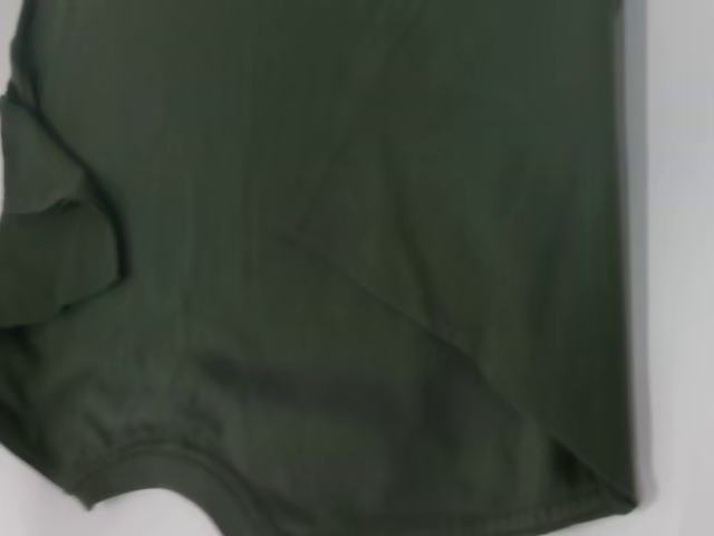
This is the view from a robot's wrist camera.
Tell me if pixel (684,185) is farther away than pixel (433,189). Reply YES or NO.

NO

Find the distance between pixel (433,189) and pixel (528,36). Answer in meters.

0.074 meters

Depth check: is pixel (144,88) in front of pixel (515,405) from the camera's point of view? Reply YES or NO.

NO

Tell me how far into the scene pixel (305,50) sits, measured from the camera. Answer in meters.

0.367 meters

